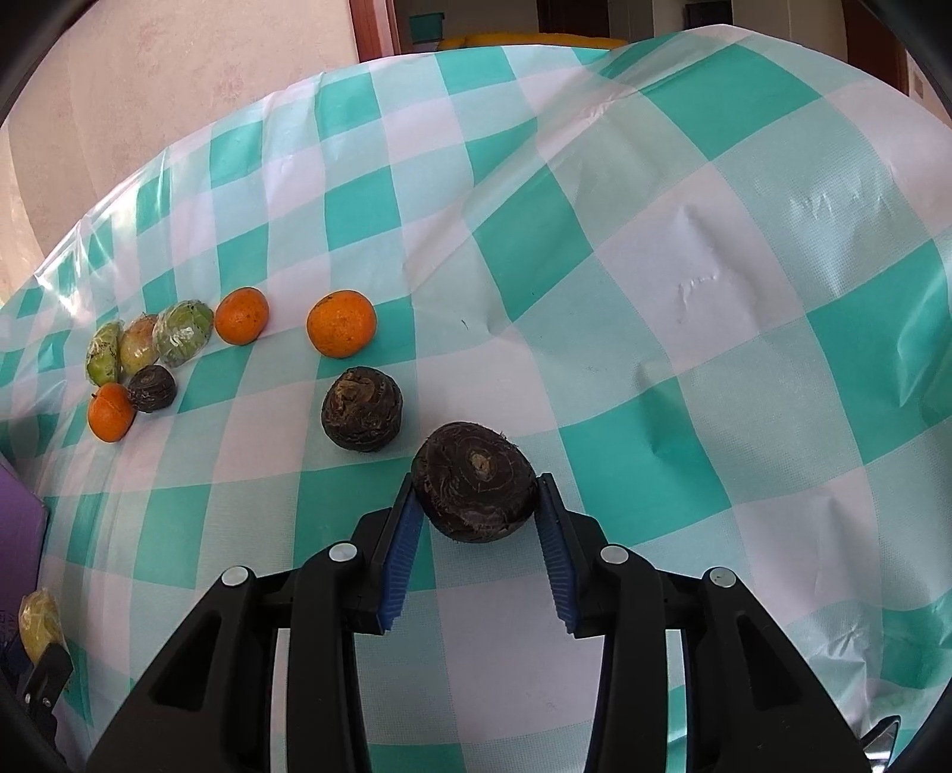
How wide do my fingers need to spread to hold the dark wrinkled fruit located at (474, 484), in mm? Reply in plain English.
Edge to edge, the dark wrinkled fruit located at (474, 484) spans 41 mm.
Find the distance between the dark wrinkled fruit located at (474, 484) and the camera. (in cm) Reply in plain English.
The depth of the dark wrinkled fruit located at (474, 484) is 11 cm.
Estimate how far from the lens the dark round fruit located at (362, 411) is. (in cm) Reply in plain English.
The estimated depth of the dark round fruit located at (362, 411) from the camera is 14 cm.
